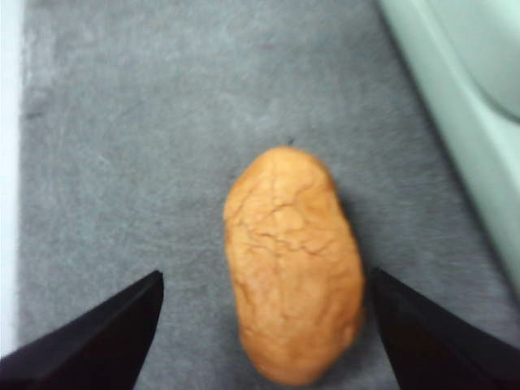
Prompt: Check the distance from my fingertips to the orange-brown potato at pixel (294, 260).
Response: Something like 0.4 in.

